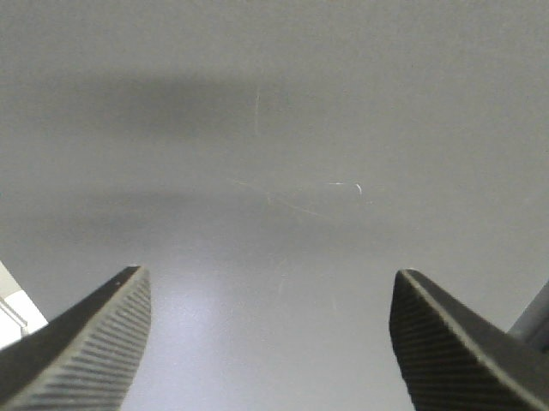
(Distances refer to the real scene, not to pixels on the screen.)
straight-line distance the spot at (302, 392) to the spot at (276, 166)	284 mm
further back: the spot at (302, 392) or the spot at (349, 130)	the spot at (302, 392)
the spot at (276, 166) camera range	236 mm
